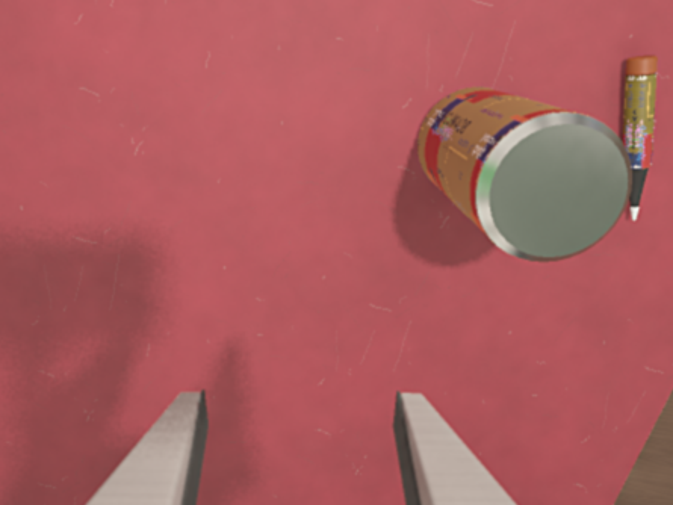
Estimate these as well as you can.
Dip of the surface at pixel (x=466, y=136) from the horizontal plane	90°
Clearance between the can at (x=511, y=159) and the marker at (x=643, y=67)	5.7cm
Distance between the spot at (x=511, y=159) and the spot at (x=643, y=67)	15.7cm
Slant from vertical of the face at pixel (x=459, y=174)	0°
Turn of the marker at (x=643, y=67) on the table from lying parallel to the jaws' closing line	83°
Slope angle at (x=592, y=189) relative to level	0°
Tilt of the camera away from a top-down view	21°
